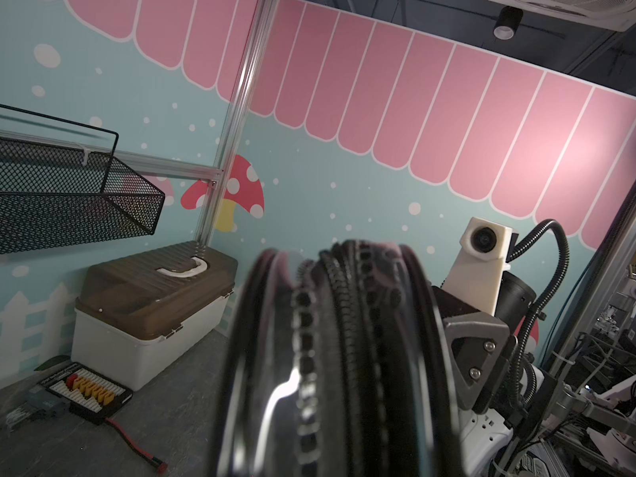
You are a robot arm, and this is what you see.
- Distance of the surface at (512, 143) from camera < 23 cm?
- no
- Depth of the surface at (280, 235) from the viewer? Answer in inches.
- 32.5 in
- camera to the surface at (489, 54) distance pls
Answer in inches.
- 22.5 in
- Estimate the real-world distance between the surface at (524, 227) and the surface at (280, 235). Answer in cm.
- 65.0 cm
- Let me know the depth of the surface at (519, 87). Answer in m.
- 0.558 m
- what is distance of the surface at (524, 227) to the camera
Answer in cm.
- 58.8 cm
